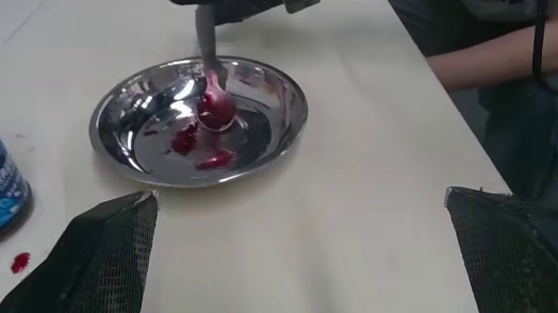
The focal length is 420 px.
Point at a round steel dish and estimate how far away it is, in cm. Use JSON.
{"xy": [145, 130], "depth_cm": 29.8}
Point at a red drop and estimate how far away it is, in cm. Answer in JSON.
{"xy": [21, 259], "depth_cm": 22.5}
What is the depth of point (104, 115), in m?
0.281
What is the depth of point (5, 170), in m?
0.227
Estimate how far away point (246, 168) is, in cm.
24.3
